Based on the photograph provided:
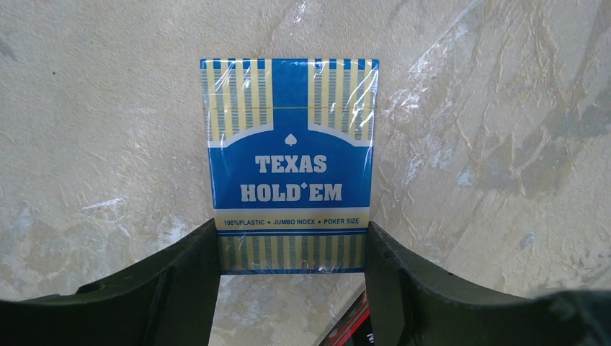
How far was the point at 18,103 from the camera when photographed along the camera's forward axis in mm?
129

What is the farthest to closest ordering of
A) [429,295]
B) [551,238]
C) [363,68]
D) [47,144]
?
[551,238] → [47,144] → [363,68] → [429,295]

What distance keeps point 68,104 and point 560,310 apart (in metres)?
0.169

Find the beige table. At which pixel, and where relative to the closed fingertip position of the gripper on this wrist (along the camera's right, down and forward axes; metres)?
(109,108), offset (-0.078, -0.053, -0.017)

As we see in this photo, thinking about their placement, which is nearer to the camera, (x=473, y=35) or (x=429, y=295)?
(x=429, y=295)

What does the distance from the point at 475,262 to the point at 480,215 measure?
0.029 meters

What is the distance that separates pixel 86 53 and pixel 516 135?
19.2cm

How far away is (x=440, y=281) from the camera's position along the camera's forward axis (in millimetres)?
78

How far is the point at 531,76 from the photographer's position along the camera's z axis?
13.7cm

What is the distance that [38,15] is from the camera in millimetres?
119

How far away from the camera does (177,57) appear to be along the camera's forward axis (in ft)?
0.416

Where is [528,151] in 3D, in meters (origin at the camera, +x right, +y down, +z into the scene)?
(0.106, -0.012, 0.148)

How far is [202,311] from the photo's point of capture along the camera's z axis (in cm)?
10.9

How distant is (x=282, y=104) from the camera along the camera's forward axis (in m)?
0.115

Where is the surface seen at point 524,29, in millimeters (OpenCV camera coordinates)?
(91, -62, 131)

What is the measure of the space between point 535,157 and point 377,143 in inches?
3.14

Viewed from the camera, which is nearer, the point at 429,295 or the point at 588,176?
the point at 429,295

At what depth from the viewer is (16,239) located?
0.148 meters
